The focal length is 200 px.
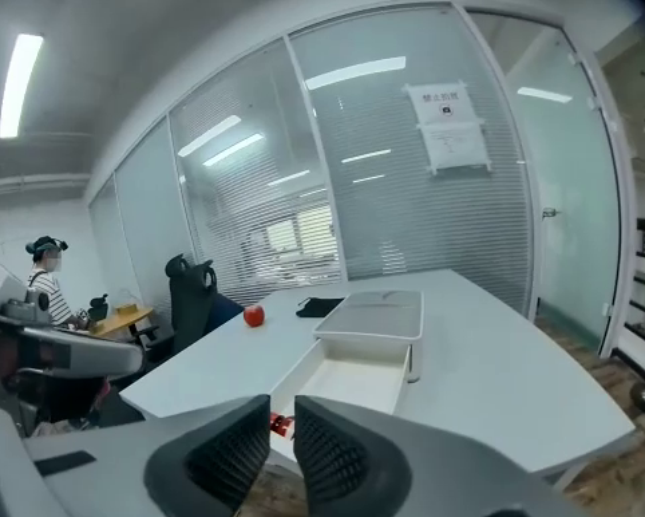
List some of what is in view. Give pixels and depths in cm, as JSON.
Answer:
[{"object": "bottle", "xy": [279, 425], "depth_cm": 19.5}, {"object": "box", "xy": [361, 379], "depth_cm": 30.4}]

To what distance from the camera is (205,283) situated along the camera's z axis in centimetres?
83.0

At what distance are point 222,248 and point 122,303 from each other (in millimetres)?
1771

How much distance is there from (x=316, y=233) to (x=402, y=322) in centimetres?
82.5

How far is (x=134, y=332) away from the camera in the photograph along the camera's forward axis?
126.9 cm

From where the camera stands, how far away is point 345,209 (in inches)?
42.17

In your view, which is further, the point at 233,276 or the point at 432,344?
the point at 233,276

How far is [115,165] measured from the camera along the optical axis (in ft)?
4.567

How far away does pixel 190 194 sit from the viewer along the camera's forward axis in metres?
1.267

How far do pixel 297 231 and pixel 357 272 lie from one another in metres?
0.403

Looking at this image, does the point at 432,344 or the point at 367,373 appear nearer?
the point at 367,373

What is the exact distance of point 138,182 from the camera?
4.437 feet

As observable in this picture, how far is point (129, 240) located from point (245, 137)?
154.7 centimetres

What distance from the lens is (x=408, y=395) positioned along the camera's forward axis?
265 mm

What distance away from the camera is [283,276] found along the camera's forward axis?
1.196 meters

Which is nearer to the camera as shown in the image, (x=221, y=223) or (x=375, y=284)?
(x=375, y=284)

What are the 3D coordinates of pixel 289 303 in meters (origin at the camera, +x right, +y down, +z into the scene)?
(-0.143, 0.197, 0.869)

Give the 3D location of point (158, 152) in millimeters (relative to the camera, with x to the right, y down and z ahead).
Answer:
(-1275, -935, 1266)
